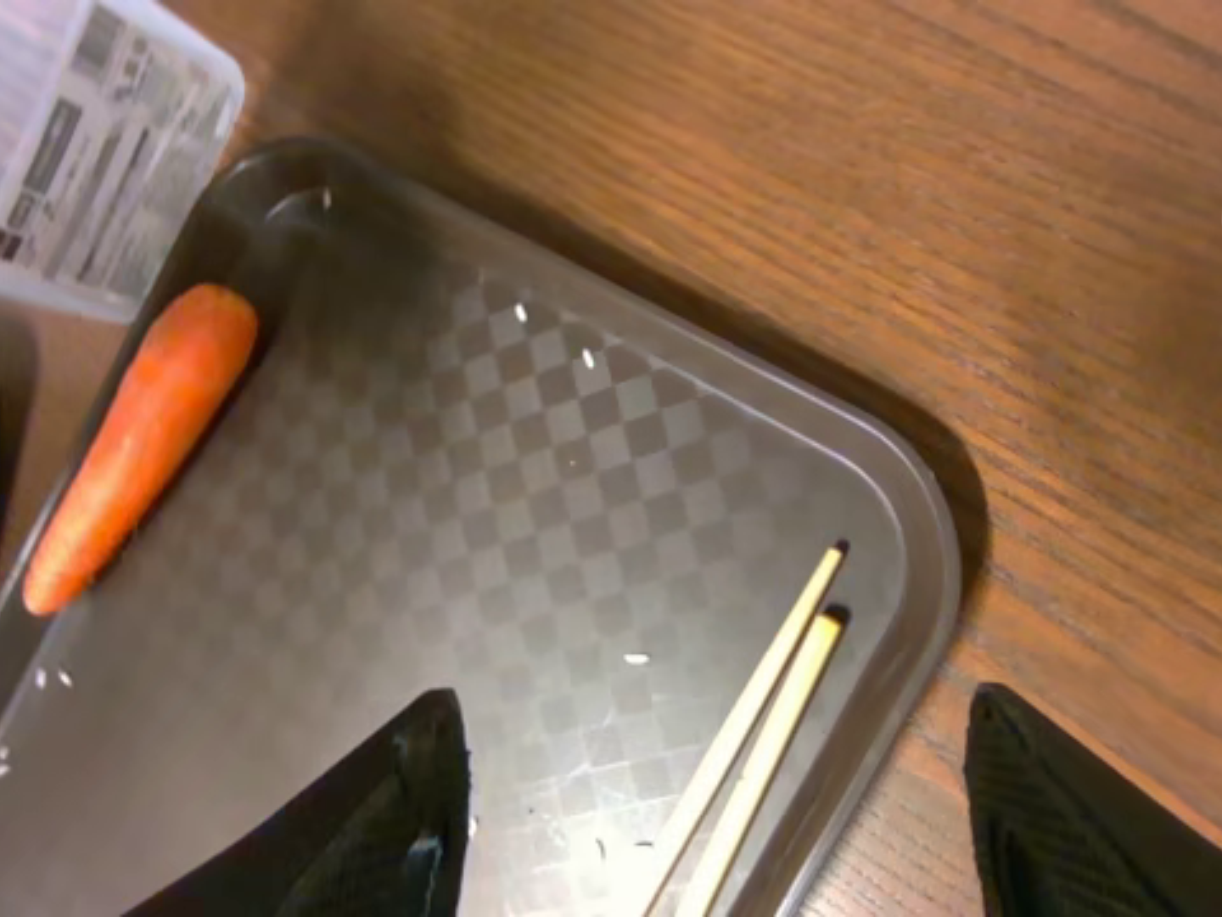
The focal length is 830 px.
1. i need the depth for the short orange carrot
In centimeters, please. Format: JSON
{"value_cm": 28.1}
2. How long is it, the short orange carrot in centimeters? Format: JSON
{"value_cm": 14.0}
